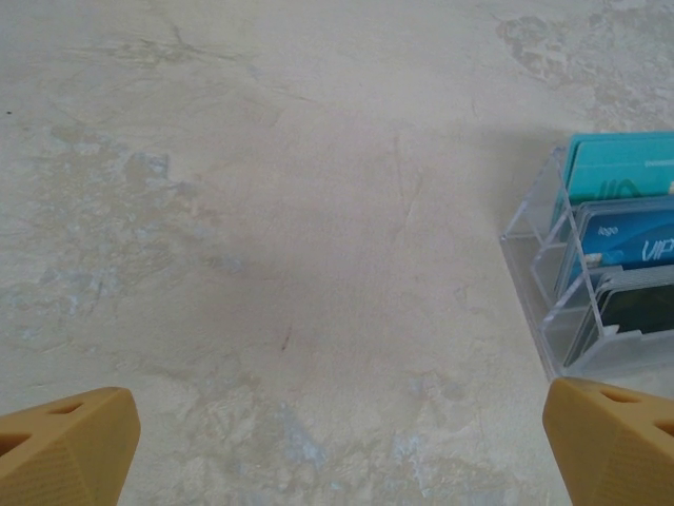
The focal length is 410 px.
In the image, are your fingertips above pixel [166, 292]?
no

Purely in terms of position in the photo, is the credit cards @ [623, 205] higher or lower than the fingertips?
higher

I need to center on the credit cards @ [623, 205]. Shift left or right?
right

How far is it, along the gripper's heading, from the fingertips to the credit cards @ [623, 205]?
~132 millimeters

